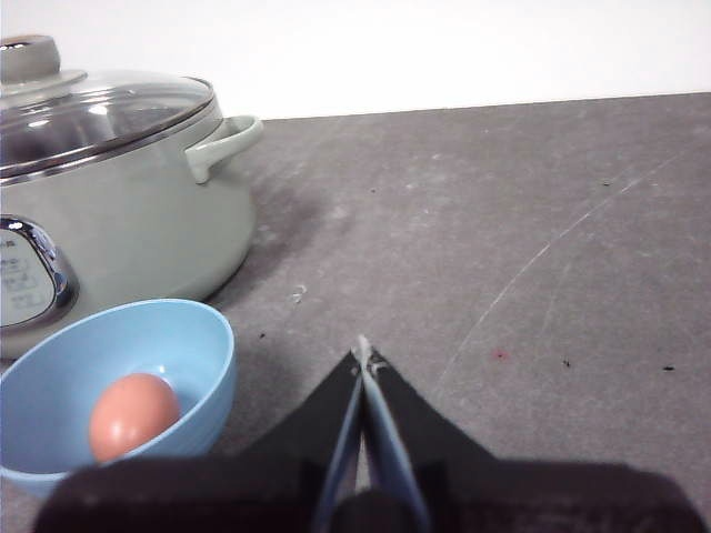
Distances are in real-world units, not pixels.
1. Can you measure point [303, 156] to point [564, 43]?
15.2 inches
2. Answer this for the image: point [240, 220] closer to the camera than point [121, 454]? Answer yes or no.
no
3. Could you estimate how far point [266, 393] is from the camera?
11.9 inches
4. Depth of point [564, 43] minus depth of point [179, 188]?
14.0 inches
